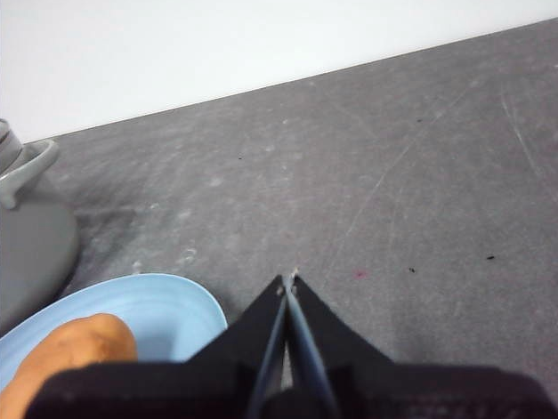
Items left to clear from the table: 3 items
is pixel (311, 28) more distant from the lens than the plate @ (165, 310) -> yes
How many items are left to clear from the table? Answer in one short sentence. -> There are 3 items left to clear.
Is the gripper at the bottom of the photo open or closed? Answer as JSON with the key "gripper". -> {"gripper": "closed"}
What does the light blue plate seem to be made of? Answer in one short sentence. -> It seems to be made of plastic.
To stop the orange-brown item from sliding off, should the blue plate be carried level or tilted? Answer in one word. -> Level
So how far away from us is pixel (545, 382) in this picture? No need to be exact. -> 8 inches
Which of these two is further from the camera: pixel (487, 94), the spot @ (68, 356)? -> pixel (487, 94)
